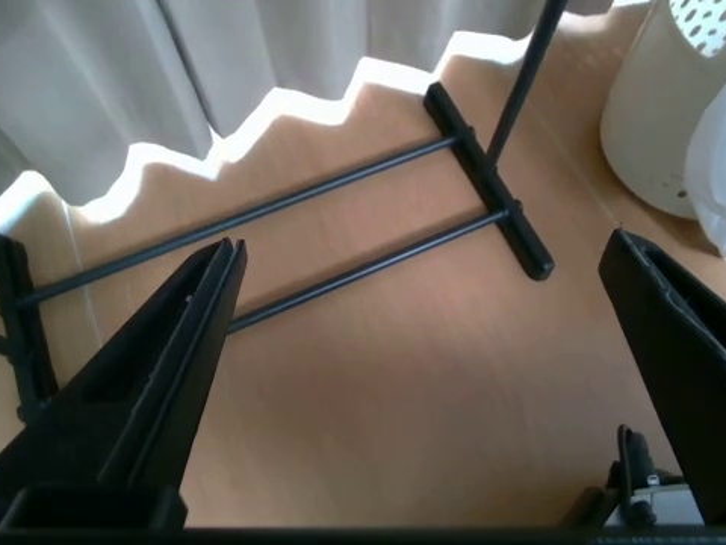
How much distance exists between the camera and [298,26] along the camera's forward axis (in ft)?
2.412

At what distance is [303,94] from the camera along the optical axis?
2.901 ft

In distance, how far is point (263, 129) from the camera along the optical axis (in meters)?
0.891

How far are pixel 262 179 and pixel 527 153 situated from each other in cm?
47.2

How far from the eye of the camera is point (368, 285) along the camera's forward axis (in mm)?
777

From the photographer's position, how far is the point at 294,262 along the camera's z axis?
0.791 meters

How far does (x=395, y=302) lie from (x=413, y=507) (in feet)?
0.956

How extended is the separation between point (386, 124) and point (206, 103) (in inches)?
12.41

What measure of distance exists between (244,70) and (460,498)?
2.295ft

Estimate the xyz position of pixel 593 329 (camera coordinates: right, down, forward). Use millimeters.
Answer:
(359, 88, 748)

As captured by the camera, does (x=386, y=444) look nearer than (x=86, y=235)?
Yes

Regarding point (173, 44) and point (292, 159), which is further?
point (292, 159)

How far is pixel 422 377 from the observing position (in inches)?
28.34

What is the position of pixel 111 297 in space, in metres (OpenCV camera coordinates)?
(-0.382, 0.038, 0.769)

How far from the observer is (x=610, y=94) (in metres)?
0.847

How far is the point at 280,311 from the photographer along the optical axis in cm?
74.9

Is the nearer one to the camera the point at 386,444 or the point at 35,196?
the point at 386,444

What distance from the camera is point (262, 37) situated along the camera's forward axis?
0.758m

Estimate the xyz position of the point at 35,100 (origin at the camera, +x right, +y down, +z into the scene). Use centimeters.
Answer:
(-40.9, -21.5, 63.3)

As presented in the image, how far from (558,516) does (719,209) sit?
451 mm

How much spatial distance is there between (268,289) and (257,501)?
0.984 ft
